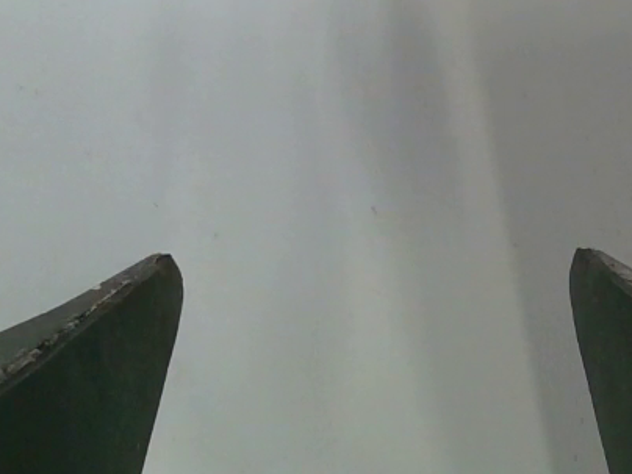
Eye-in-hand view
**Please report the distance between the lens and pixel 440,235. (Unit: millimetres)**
approx. 322 millimetres

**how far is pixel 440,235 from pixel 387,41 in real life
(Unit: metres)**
approx. 0.130 metres

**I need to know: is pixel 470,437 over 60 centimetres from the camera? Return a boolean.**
false

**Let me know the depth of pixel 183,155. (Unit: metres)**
approx. 0.344 metres

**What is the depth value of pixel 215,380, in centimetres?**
approx. 29.0 centimetres

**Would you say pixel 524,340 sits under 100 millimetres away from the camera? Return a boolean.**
false

